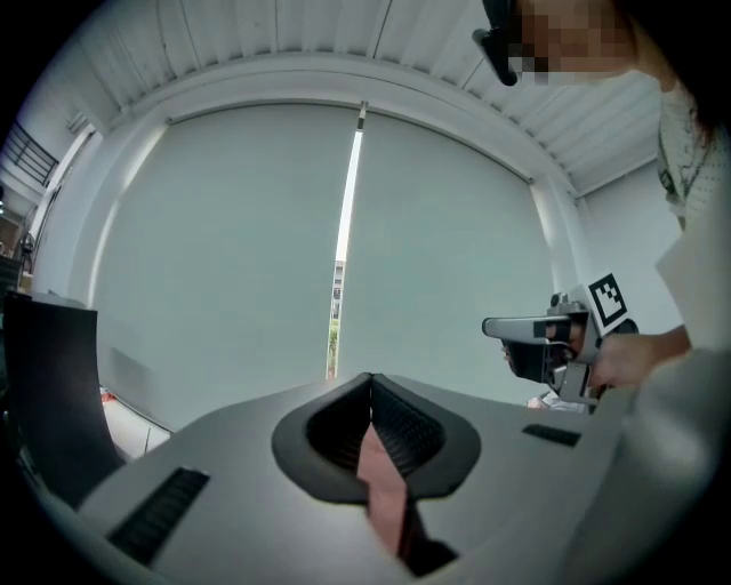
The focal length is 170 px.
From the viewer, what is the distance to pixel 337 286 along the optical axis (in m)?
0.698

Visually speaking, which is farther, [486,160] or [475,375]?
[486,160]

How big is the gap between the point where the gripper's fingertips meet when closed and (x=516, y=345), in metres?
0.170

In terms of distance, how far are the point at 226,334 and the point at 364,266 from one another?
64.6 cm

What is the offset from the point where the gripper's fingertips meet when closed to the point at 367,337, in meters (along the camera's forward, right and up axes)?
(0.583, -0.007, -0.137)

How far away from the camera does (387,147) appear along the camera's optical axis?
87.1 centimetres

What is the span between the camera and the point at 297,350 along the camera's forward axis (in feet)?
2.064

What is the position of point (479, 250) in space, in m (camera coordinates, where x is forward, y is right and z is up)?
(0.888, 0.652, 0.237)

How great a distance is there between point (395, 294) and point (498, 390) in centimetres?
88.4

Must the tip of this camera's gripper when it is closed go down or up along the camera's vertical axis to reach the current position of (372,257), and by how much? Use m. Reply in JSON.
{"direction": "up", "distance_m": 0.202}

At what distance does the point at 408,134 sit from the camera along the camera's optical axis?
93.4cm

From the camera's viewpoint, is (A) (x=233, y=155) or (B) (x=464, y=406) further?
(A) (x=233, y=155)

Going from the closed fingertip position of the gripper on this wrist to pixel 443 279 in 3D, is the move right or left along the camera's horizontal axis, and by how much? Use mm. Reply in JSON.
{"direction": "right", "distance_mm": 370}

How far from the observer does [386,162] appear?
0.847 m

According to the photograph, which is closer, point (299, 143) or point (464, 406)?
point (464, 406)

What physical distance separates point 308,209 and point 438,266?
668 mm

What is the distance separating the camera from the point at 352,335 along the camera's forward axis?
2.240 feet

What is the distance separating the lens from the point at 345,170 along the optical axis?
2.572 feet

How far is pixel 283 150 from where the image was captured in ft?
2.412

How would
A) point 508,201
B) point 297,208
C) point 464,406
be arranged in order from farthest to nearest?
point 508,201, point 297,208, point 464,406

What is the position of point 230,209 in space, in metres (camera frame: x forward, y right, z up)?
(0.642, -0.645, 0.386)

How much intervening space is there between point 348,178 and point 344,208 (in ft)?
0.615

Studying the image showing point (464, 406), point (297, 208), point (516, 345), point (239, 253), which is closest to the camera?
point (464, 406)

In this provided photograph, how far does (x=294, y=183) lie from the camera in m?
0.720

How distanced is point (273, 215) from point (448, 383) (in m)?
1.133

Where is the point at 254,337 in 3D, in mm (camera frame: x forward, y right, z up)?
(601, -447, -184)

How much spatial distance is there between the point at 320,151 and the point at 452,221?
0.833 m
